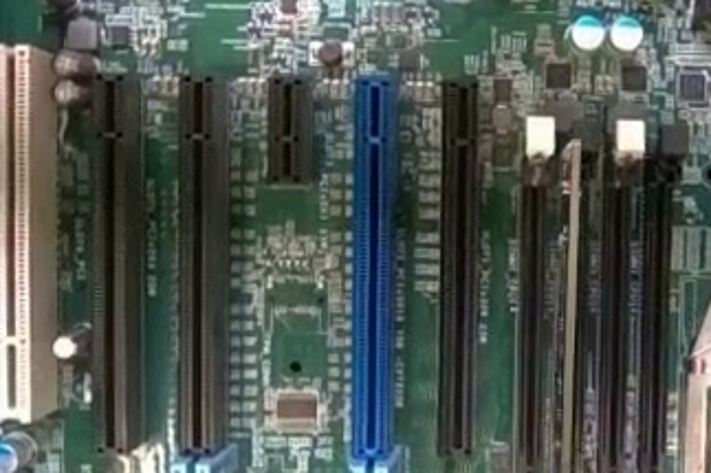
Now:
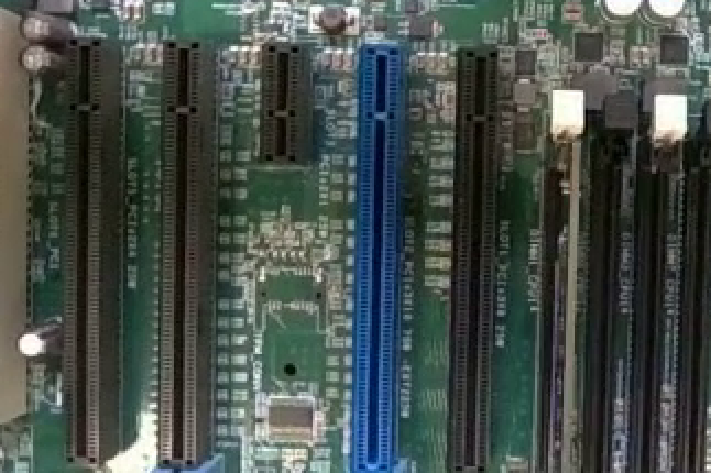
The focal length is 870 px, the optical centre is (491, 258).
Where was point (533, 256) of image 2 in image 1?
[512, 262]
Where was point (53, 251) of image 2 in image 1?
[80, 264]
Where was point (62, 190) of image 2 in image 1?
[88, 208]
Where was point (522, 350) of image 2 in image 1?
[503, 346]
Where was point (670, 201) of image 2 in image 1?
[632, 212]
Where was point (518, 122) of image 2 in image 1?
[497, 143]
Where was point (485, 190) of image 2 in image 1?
[468, 204]
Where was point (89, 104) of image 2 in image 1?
[114, 132]
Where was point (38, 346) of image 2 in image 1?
[71, 349]
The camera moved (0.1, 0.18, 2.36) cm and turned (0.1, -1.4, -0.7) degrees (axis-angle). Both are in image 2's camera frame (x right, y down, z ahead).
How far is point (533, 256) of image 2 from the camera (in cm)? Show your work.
Same point in image 1: (512, 262)
Lens distortion: small
With the camera's turn undone = (512, 262) rotated by (-0.1, 1.4, 0.7) degrees = (533, 264)
Disparity in y = 264 − 256 = 8 px, too small to triangulate
Estimated depth ≈ 19.1 cm
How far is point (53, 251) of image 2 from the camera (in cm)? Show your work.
Same point in image 1: (80, 264)
Lens distortion: small
With the camera's turn undone = (80, 264) rotated by (-0.1, 1.4, 0.7) degrees = (106, 261)
Disparity in x = 106 − 53 = 53 px
Pixels from centre = 106 − 491 = -385 px
Depth = (focal length × move right − pixels from centre × move ahead) ÷ disparity = (870 × 0.1 − (-385) × 2.36) ÷ 53 = (87 − (-908.6)) ÷ 53 = 995.6 ÷ 53 = 18.8 cm
